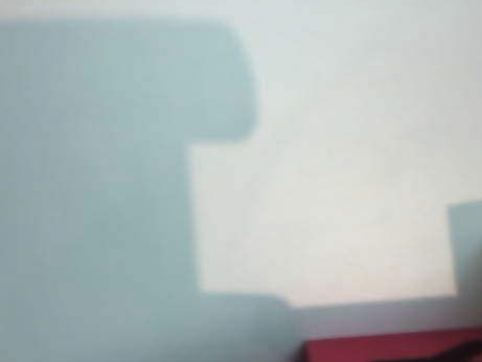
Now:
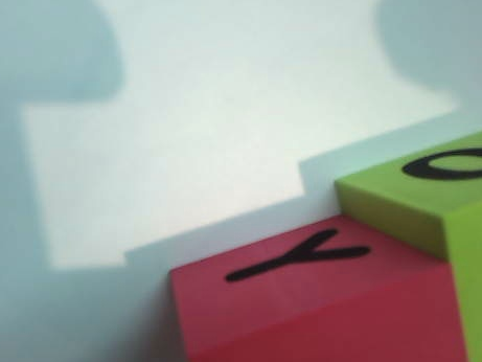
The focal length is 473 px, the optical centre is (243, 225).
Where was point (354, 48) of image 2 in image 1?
out of view
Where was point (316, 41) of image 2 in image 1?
out of view
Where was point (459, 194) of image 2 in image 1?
out of view
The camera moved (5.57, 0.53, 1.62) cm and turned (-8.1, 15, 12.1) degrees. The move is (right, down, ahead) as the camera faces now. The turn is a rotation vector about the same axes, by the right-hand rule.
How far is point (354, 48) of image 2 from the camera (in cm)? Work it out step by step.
Same point in image 1: out of view, so can't triangulate
Depth ≈ 12.8 cm
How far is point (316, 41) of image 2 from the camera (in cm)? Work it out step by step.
Same point in image 1: out of view, so can't triangulate
Depth ≈ 12.5 cm
